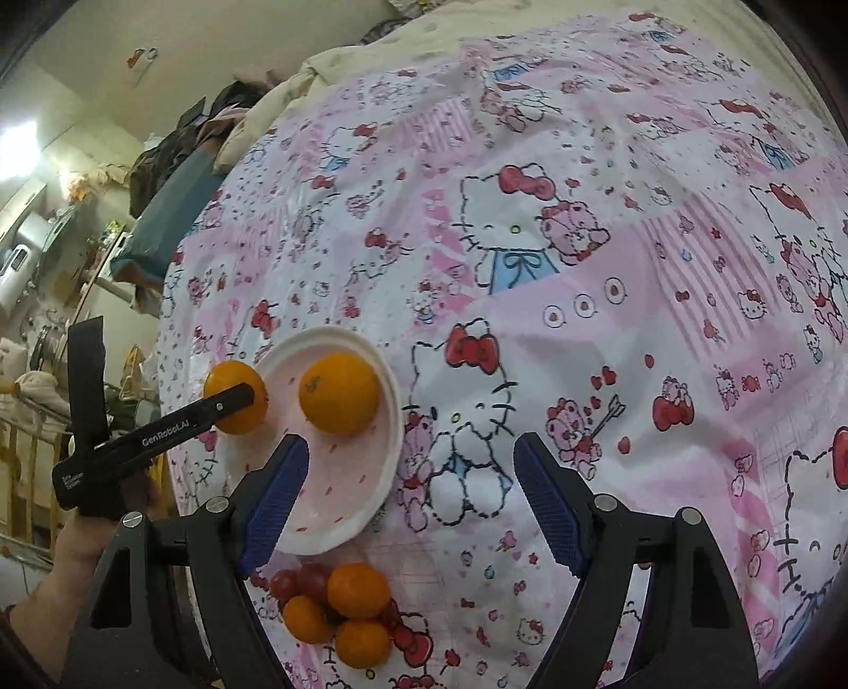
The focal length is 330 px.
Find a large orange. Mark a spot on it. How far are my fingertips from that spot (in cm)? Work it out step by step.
Where the fingertips would meet: at (413, 443), depth ≈ 12.9 cm
Large orange: at (339, 388), depth ≈ 22.4 cm
Forward = object depth − fingertip depth = 22.4 − 12.9 = 9.5 cm
Right of the fingertips ≈ -5.1 cm
Down from the fingertips ≈ -1.2 cm
Distance = √(forward² + right² + down²) = √(9.5² + (-5.1)² + (-1.2)²) = 10.8 cm
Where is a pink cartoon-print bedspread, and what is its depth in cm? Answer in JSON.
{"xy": [584, 233], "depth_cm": 19.8}
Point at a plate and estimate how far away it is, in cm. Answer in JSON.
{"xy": [351, 469], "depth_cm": 24.6}
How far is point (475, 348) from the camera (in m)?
0.22
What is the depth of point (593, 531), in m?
0.06
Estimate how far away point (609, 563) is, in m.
0.05
